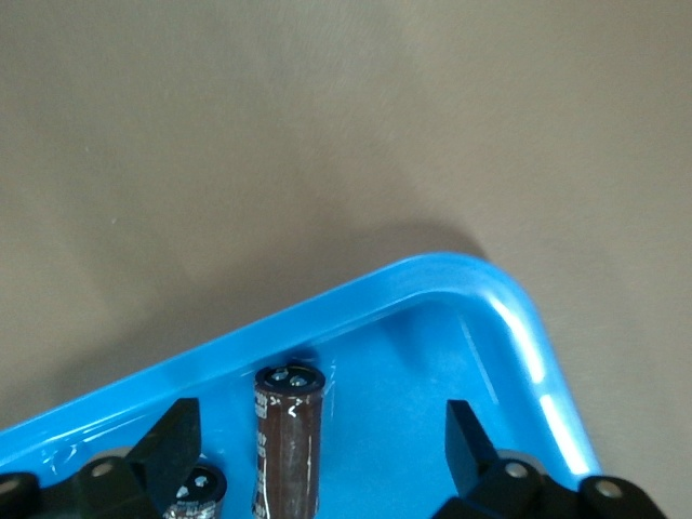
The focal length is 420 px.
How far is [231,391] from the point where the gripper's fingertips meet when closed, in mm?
52

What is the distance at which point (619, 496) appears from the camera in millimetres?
92

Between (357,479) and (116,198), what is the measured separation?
16.8 cm

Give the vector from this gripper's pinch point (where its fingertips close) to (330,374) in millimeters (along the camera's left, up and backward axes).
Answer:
(-2, 13, -21)

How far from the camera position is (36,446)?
17.3 cm

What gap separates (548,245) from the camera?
0.554 feet

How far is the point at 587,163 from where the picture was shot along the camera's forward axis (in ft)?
0.532

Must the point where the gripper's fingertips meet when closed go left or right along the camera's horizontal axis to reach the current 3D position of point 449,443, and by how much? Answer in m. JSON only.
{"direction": "right", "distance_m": 0.045}

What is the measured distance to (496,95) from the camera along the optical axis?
0.529 feet

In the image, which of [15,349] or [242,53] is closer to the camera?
[242,53]

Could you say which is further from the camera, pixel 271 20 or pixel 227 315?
pixel 227 315

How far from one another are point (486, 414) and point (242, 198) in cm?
14.1

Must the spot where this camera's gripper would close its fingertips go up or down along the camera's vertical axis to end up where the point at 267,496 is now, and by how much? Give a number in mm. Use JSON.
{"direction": "down", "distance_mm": 32}

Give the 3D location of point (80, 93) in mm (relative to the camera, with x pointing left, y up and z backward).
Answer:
(115, 73, -178)

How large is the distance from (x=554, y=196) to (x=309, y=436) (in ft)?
0.448

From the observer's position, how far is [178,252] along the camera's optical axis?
186mm

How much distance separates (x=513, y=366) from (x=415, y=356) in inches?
1.61

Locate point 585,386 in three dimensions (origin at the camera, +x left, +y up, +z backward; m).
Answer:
(-0.101, -0.052, -0.177)

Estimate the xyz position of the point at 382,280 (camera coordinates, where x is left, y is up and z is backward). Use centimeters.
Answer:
(-1.1, -0.6, -14.6)

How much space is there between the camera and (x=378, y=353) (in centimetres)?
18.2

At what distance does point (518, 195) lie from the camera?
167 mm

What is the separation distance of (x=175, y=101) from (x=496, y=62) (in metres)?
0.130

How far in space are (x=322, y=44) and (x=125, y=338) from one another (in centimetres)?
15.7

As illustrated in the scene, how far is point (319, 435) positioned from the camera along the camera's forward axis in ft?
0.576

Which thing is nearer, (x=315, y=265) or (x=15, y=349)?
(x=315, y=265)
